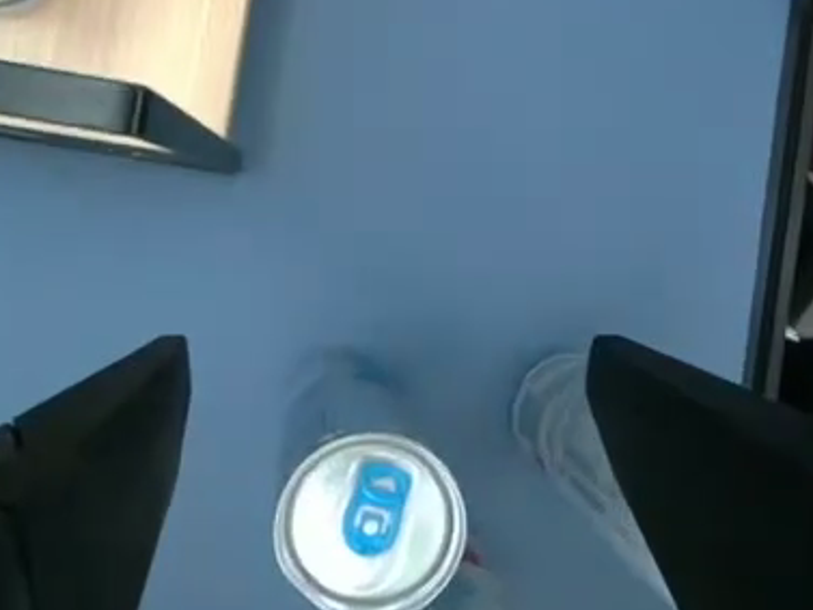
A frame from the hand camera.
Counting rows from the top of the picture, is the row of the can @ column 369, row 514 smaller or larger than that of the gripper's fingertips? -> larger
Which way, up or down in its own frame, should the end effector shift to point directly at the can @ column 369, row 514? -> down
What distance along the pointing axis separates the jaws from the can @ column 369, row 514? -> roughly 4.7cm
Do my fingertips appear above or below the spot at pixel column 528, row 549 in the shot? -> above
